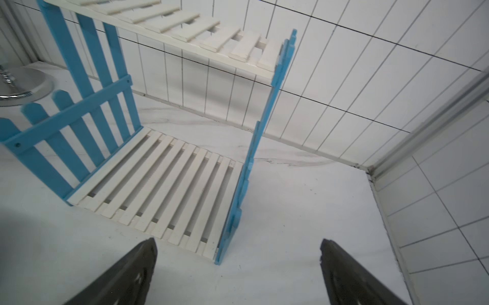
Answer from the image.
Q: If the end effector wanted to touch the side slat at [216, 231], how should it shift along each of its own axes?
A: 4.3 cm left, then 18.6 cm down, then 16.9 cm forward.
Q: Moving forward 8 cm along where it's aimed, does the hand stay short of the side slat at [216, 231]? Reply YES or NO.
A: YES
